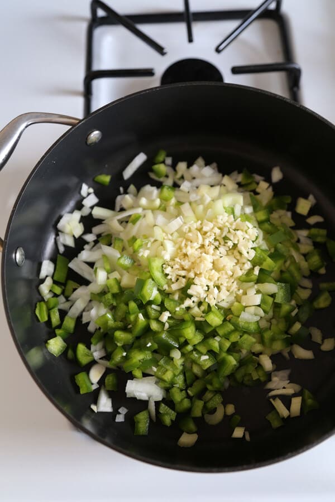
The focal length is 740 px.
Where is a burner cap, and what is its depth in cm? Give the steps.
Position in the image: (191, 72)
Endpoints: (162, 74), (219, 71)
Apparent size = √((219 − 162)² + (74 − 71)²) = 57 px
Real size ≈ 7.0 cm
Distance from the camera = focal length × real size ÷ apparent size = 740 × 7.0 ÷ 57 = 90.9 cm
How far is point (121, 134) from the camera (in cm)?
91.4
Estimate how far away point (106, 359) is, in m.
0.850
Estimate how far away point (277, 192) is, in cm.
92.4
